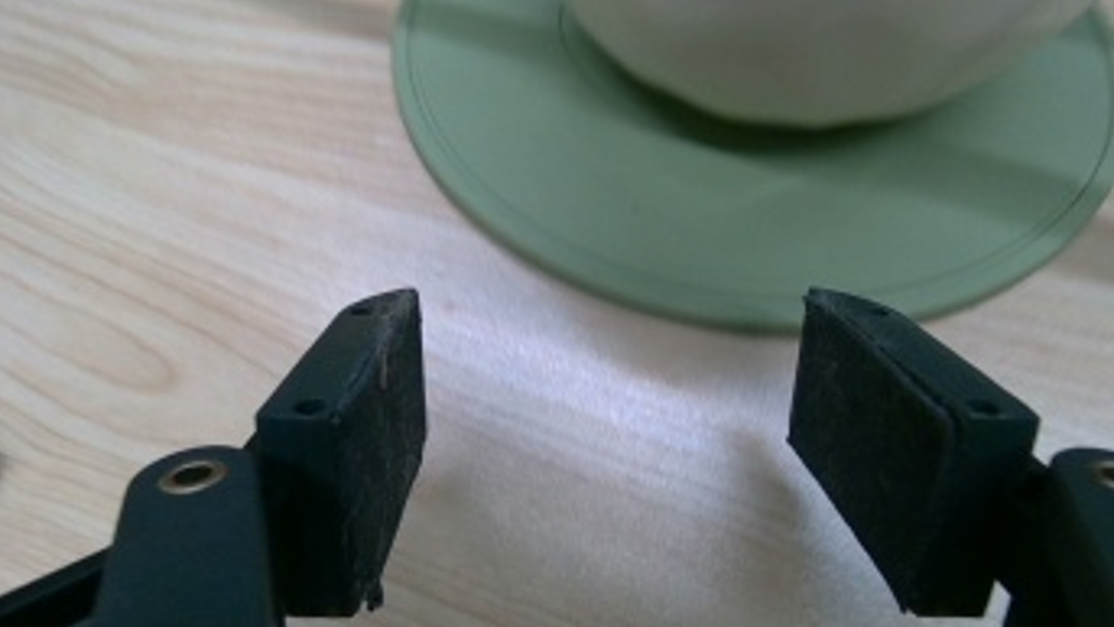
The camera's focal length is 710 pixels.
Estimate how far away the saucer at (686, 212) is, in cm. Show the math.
Actual span ≈ 14.1 cm
Edges: (399, 94), (1102, 198)
Span in pixels = sqrt((1102 - 399)^2 + (198 - 94)^2) = 711 px
Depth = focal length * actual span / span in pixels = 710 * 14.1 / 711 = 14.1 cm
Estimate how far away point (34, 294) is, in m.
0.133
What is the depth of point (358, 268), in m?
0.134
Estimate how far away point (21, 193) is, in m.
0.146
